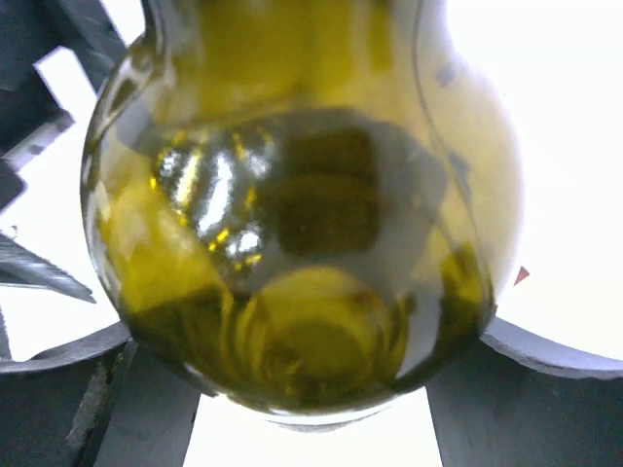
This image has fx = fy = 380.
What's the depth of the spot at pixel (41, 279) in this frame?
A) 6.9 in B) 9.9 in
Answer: A
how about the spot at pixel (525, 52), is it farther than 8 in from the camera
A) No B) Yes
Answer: B
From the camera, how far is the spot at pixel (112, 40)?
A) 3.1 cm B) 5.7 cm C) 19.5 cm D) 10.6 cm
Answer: C
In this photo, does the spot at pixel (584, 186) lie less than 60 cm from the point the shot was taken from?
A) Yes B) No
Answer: A
